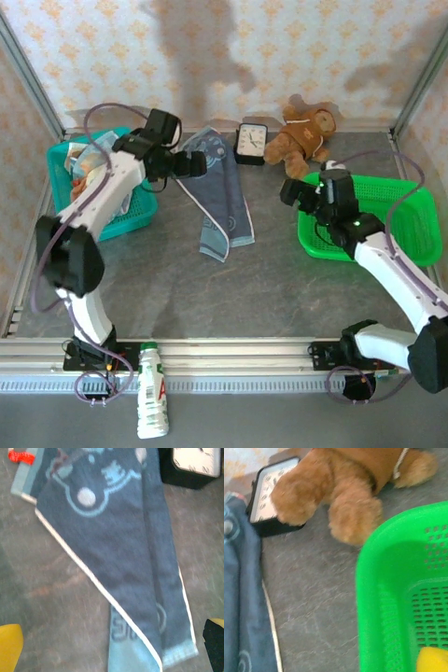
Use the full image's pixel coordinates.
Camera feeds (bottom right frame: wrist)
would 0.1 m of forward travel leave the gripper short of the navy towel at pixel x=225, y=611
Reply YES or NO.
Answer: YES
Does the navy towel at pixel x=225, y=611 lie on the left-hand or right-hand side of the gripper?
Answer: left
